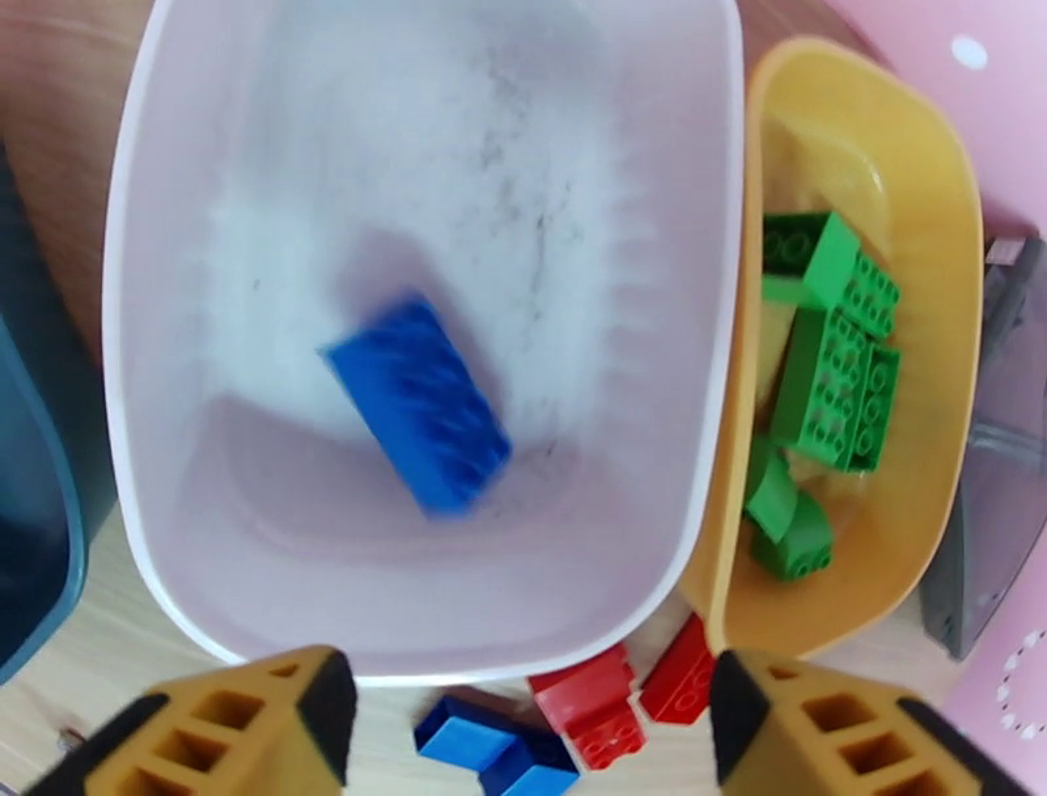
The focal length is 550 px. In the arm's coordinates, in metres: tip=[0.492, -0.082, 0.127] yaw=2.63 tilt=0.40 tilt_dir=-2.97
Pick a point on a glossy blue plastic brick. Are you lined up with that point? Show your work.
Glossy blue plastic brick: pixel (405, 377)
Spot straight below the gripper: (446, 500)
Error right in the picture ≈ -0.010 m
Error up in the picture ≈ 0.039 m
Picture right, in the arm's axes = (cos(yaw), sin(yaw)) = (cos(2.63), sin(2.63)) = (-0.872, 0.490)
Picture up, in the arm's axes = (-sin(yaw), cos(yaw)) = (-0.490, -0.872)
Move = error right * picture right + error up * picture up = -0.010 * (-0.872, 0.490) + 0.039 * (-0.490, -0.872) = (-0.010, -0.039) m
Target = tip + move = (0.492, -0.082) + (-0.010, -0.039) = (0.482, -0.121) m
Length of the move = sqrt((-0.010)^2 + (-0.039)^2) = 0.040 m
Lined up (within 0.02 m)? 0.040 >= 0.02, so no
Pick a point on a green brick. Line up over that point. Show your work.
Green brick: pixel (801, 554)
Spot straight below the gripper: (446, 500)
Error right in the picture ≈ 0.158 m
Error up in the picture ≈ -0.049 m
Picture right, in the arm's axes = (cos(yaw), sin(yaw)) = (cos(2.63), sin(2.63)) = (-0.872, 0.490)
Picture up, in the arm's axes = (-sin(yaw), cos(yaw)) = (-0.490, -0.872)
Move = error right * picture right + error up * picture up = 0.158 * (-0.872, 0.490) + (-0.049) * (-0.490, -0.872) = (-0.114, 0.120) m
Target = tip + move = (0.492, -0.082) + (-0.114, 0.120) = (0.378, 0.038) m
Length of the move = sqrt((-0.114)^2 + 0.120^2) = 0.166 m
Lined up before moving (within 0.02 m)? 0.166 >= 0.02, so no
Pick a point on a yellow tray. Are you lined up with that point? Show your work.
Yellow tray: pixel (842, 139)
Spot straight below the gripper: (446, 500)
Error right in the picture ≈ 0.187 m
Error up in the picture ≈ 0.147 m
Picture right, in the arm's axes = (cos(yaw), sin(yaw)) = (cos(2.63), sin(2.63)) = (-0.872, 0.490)
Picture up, in the arm's axes = (-sin(yaw), cos(yaw)) = (-0.490, -0.872)
Move = error right * picture right + error up * picture up = 0.187 * (-0.872, 0.490) + 0.147 * (-0.490, -0.872) = (-0.235, -0.037) m
Target = tip + move = (0.492, -0.082) + (-0.235, -0.037) = (0.257, -0.119) m
Length of the move = sqrt((-0.235)^2 + (-0.037)^2) = 0.238 m
Lined up (within 0.02 m)? 0.238 >= 0.02, so no
